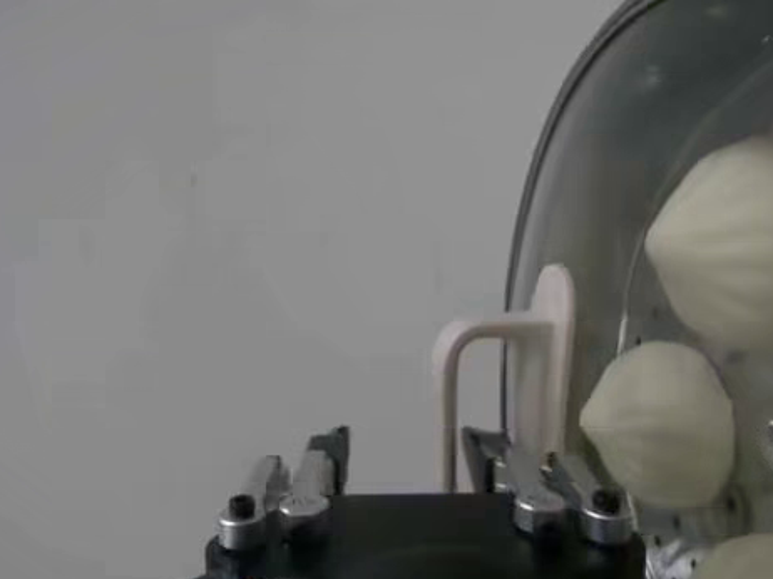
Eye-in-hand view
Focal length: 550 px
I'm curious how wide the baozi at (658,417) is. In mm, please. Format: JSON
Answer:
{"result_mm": 62}
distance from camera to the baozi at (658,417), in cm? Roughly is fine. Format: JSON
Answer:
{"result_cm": 24}
